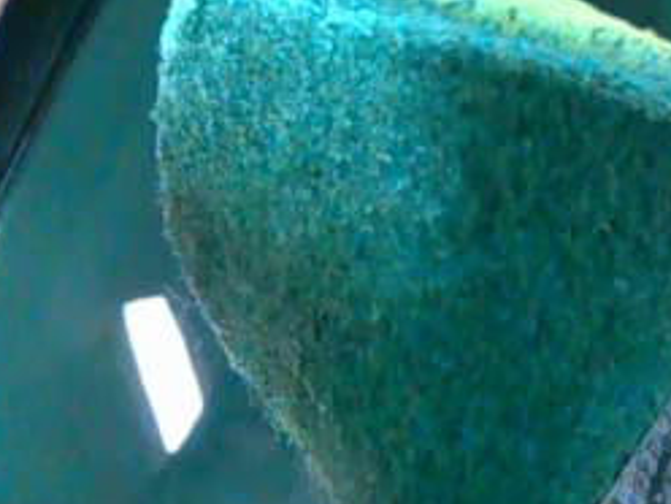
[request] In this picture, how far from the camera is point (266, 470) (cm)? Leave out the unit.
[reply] 27.1
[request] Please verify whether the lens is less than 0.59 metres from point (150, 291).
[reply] Yep
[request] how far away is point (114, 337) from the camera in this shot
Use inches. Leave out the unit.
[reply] 10.4
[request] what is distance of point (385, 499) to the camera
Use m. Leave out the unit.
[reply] 0.062
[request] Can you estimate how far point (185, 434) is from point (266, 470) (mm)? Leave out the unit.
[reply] 26
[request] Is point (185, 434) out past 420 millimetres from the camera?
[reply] Nope
